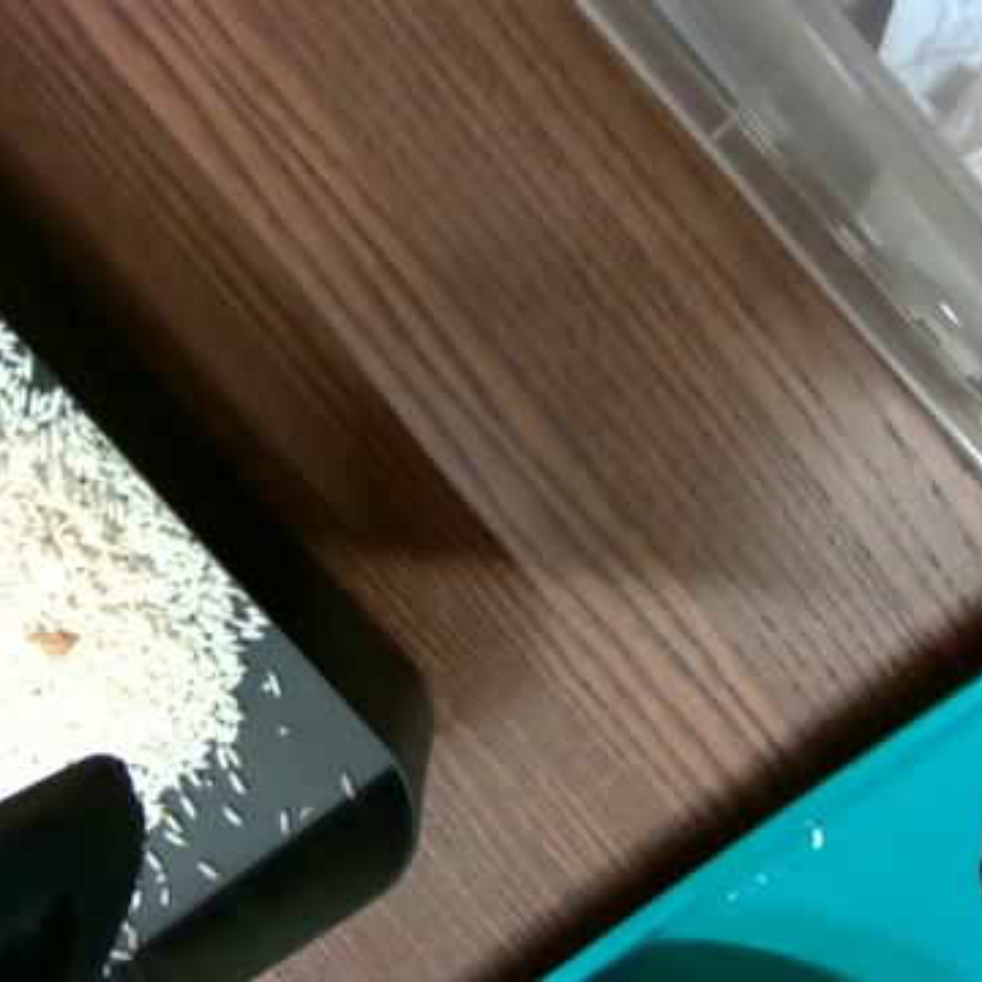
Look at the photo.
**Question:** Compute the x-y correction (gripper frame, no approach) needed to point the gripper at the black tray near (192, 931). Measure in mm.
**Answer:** left: 104mm, then down: 143mm

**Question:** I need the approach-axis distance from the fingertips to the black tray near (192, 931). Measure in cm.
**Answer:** 9.4cm

